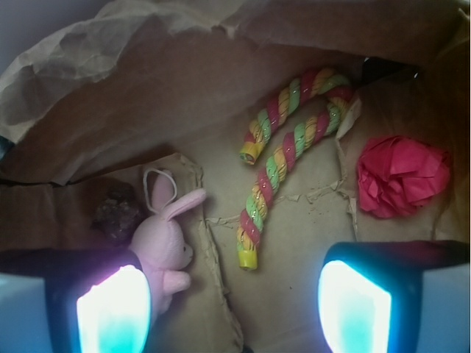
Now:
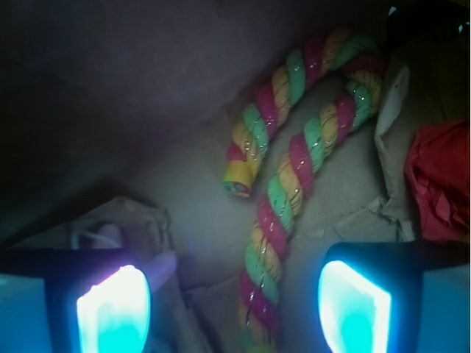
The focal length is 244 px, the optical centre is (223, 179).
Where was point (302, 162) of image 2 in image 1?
[288, 149]
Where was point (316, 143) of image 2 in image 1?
[299, 138]
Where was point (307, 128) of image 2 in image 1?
[296, 129]
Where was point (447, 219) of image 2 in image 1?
[375, 196]
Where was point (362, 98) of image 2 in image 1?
[334, 115]
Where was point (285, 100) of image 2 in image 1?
[285, 109]
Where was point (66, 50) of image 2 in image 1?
[170, 68]
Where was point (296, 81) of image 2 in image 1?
[294, 98]
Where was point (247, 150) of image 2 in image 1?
[257, 136]
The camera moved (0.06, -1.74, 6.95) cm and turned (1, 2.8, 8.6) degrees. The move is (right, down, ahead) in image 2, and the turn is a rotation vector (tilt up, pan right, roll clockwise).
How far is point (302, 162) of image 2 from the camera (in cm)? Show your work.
In image 1: (288, 149)
Lens distortion: small
Corrected for the turn = (288, 149) rotated by (-1, -2.8, -8.6) degrees = (270, 145)
Shift in x = 270 - 302 = -32 px
Pixels from centre = 270 - 223 = 47 px
Depth = (focal length * move right - pixels from centre * move ahead) / shift = (244 * 0.06 - 47 * 6.95) / (-32) = (14.64 - 326.65) / (-32) = -312.01 / (-32) = 9.8 cm
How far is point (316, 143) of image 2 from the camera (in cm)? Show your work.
In image 1: (299, 138)
Lens distortion: small
Corrected for the turn = (299, 138) rotated by (-1, -2.8, -8.6) degrees = (279, 133)
Shift in x = 279 - 316 = -37 px
Pixels from centre = 279 - 223 = 56 px
Depth = (focal length * move right - pixels from centre * move ahead) / shift = (244 * 0.06 - 56 * 6.95) / (-37) = (14.64 - 389.2) / (-37) = -374.56 / (-37) = 10.1 cm
